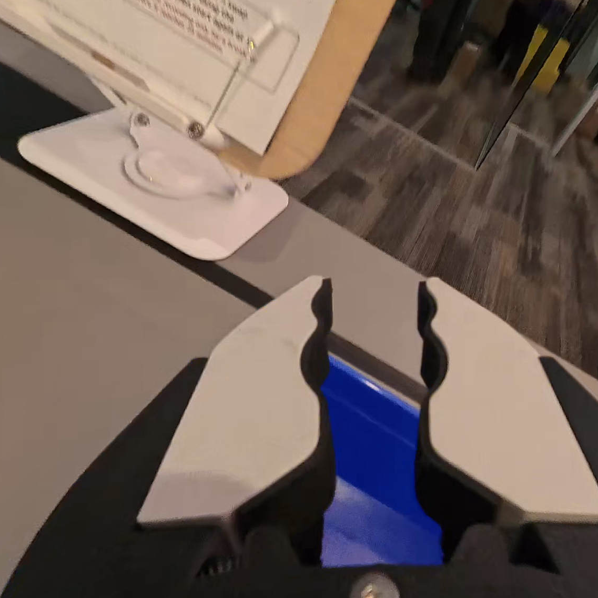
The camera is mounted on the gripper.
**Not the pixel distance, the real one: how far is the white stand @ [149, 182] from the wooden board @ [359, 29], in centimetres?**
My estimate is 27.6 centimetres.

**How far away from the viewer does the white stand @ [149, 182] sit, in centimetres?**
It's roughly 47.1 centimetres from the lens.

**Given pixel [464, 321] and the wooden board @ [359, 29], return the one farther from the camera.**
The wooden board @ [359, 29] is further away.

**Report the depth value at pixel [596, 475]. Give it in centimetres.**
I'd say 6.0 centimetres.

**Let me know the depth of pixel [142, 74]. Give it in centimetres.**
It's about 33.2 centimetres away.

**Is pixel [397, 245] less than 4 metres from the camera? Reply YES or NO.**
YES.

